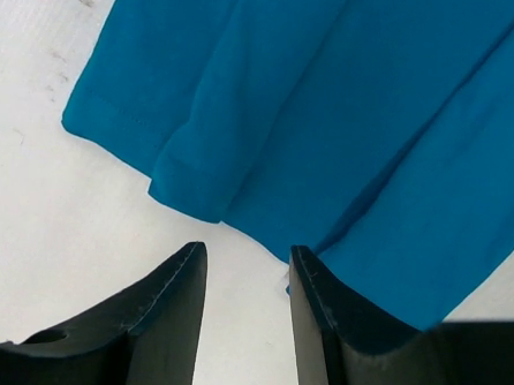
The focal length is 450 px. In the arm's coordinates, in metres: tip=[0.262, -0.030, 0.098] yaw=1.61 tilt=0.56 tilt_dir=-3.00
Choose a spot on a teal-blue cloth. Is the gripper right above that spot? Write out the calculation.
Teal-blue cloth: at (377, 92)
Going straight down, the gripper lands at: (263, 185)
Gap right in the picture ≈ 0.052 m
Gap up in the picture ≈ 0.046 m
Picture right, in the arm's axes = (cos(yaw), sin(yaw)) = (cos(1.61), sin(1.61)) = (-0.039, 0.999)
Picture up, in the arm's axes = (-sin(yaw), cos(yaw)) = (-0.999, -0.039)
Move = gap right × picture right + gap up × picture up = 0.052 × (-0.039, 0.999) + 0.046 × (-0.999, -0.039) = (-0.048, 0.050) m
Target = tip + move = (0.262, -0.030) + (-0.048, 0.050) = (0.214, 0.020) m
Distance to move = √((-0.048)² + 0.050²) = 0.069 m
Lined up (within 0.02 m)? 0.069 ≥ 0.02, so no
